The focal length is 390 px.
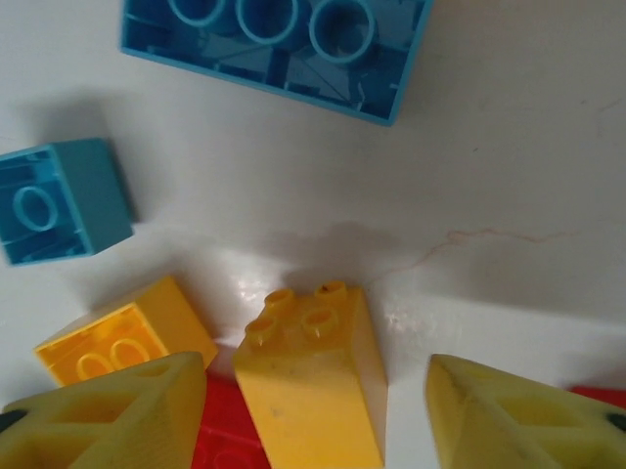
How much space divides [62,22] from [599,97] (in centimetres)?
14.5

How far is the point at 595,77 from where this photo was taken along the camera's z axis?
88mm

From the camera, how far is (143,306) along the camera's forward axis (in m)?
0.111

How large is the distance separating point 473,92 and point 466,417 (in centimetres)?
7.4

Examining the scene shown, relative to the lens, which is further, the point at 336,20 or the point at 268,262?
the point at 268,262

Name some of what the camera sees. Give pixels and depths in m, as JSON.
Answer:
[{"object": "yellow brick", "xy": [313, 385], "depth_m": 0.094}, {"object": "long blue brick", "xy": [275, 44], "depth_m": 0.082}]

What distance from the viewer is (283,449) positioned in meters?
0.104

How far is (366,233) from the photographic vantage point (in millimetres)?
112

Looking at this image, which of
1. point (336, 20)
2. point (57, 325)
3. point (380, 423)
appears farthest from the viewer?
point (57, 325)

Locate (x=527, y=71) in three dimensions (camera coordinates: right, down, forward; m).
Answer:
(0.052, -0.039, 0.091)

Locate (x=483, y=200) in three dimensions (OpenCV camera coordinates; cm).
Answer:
(4.6, -0.9, 10.2)

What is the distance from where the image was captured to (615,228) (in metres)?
0.097

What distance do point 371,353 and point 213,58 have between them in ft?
0.304

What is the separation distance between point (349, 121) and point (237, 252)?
5.3cm

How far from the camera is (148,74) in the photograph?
0.362 ft

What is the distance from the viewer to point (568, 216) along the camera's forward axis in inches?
3.89

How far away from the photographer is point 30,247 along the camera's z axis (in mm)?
116

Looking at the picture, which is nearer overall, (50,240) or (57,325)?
(50,240)
